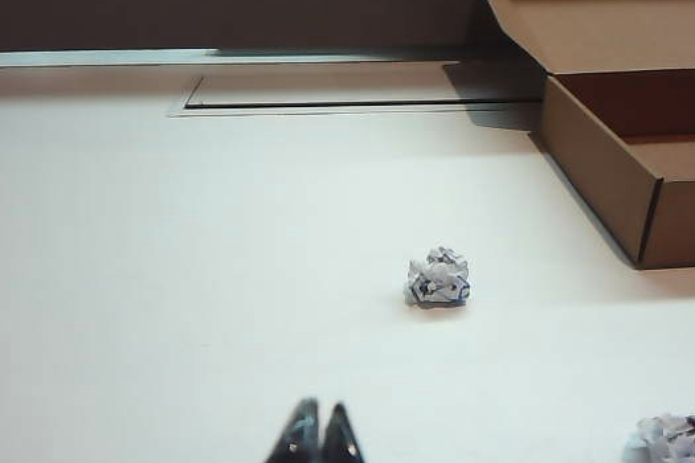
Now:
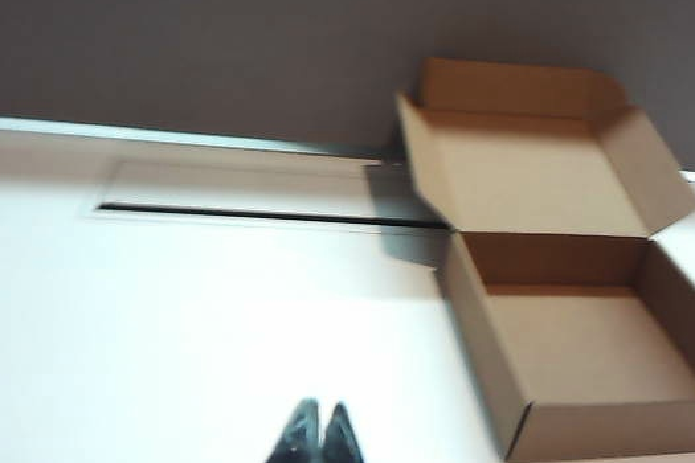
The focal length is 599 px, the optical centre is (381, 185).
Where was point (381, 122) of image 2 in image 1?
[456, 12]
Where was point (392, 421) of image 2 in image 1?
[502, 242]
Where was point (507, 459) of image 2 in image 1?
[639, 263]
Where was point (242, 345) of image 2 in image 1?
[336, 195]
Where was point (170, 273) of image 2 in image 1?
[257, 149]
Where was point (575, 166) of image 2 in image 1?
[675, 18]
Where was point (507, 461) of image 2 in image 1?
[639, 264]
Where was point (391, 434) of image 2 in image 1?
[502, 252]
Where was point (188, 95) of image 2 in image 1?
[260, 6]
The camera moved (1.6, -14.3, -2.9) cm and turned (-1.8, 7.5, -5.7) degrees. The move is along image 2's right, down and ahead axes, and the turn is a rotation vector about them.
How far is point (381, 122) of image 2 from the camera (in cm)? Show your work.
In image 1: (456, 12)
Lens distortion: small
Without the rotation = (456, 12) rotated by (1.8, -7.5, 5.7) degrees = (395, -2)
Shift in y = -2 - 122 = -124 px
Pixels from centre = -2 - 185 = -187 px
Depth = (focal length * move down - pixels from centre * move ahead) / shift = (599 * (-14.3) - (-187) * (-2.9)) / (-124) = (-8565.7 - 542.3) / (-124) = -9108 / (-124) = 73.5 cm
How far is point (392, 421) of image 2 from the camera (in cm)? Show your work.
In image 1: (502, 242)
Lens distortion: small
Without the rotation = (502, 242) rotated by (1.8, -7.5, 5.7) degrees = (417, 230)
Shift in y = 230 - 421 = -191 px
Pixels from centre = 230 - 185 = 45 px
Depth = (focal length * move down - pixels from centre * move ahead) / shift = (599 * (-14.3) - 45 * (-2.9)) / (-191) = (-8565.7 - (-130.5)) / (-191) = -8435.2 / (-191) = 44.2 cm
